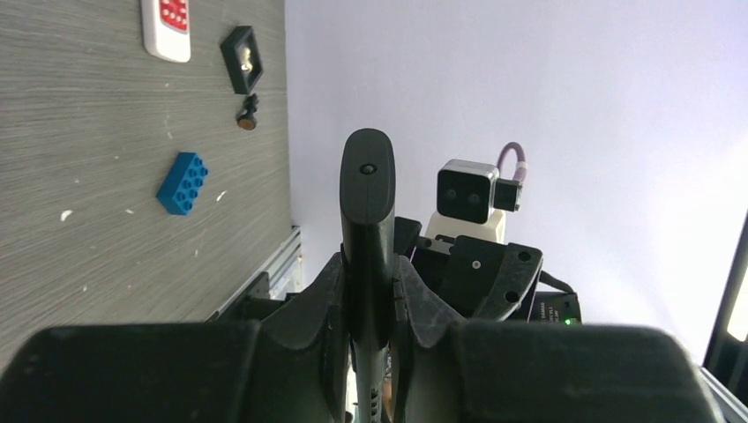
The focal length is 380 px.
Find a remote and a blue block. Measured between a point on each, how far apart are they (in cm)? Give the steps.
Remote: pixel (172, 41), depth ≈ 37.1 cm
Blue block: pixel (177, 194), depth ≈ 38.8 cm
Gap across the image ≈ 14.9 cm
Depth gap = 38.8 − 37.1 = 1.7 cm
Distance = √(gap across the image² + depth gap²) = √(14.9² + 1.7²) = 15.0 cm
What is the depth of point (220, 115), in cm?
49.9
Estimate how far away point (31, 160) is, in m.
0.256
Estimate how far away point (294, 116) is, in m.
0.776
